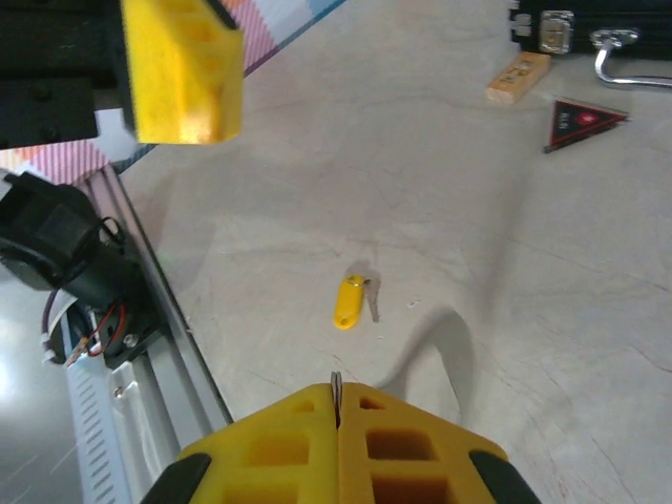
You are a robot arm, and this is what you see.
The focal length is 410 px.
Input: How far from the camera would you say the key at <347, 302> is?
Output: Roughly 0.333 meters
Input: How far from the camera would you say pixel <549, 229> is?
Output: Roughly 0.310 meters
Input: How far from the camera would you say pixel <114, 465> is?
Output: Roughly 0.337 meters
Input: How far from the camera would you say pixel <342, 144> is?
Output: Roughly 0.467 meters
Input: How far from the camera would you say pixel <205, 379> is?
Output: Roughly 0.353 meters
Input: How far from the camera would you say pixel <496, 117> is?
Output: Roughly 0.399 meters
